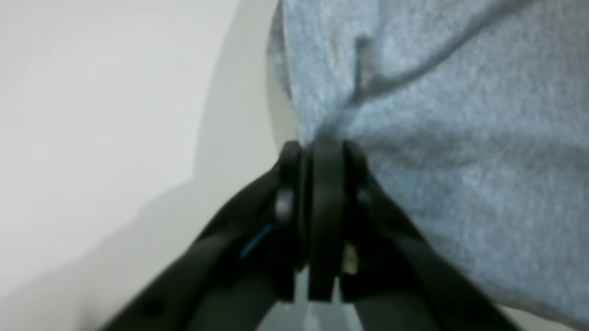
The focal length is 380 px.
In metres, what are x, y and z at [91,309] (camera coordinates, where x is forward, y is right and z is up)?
(0.131, -0.069, -0.049)

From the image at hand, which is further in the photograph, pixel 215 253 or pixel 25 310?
pixel 25 310

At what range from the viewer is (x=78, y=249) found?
13.1cm

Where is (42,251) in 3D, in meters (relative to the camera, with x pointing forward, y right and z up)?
(0.128, -0.083, -0.029)

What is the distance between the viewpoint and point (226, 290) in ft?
0.244

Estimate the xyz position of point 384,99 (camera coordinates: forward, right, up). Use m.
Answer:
(0.149, 0.036, 0.026)

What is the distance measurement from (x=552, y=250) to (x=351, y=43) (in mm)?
133

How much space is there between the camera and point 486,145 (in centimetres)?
15.9

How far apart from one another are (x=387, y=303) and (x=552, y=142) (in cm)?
13.8

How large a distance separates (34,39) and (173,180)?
2.48 inches

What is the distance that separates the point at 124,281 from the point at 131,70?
2.92 inches

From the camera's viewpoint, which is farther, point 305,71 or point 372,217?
point 305,71

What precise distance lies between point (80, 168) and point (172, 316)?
9.2cm

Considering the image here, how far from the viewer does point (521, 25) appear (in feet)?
0.561

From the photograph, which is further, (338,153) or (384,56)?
(384,56)

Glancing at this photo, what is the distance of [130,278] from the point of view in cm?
13.4

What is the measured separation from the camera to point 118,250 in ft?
0.439

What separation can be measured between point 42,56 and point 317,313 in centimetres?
13.5

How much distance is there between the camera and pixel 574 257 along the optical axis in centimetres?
16.7

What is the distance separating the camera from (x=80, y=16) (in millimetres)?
135

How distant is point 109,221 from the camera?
134mm
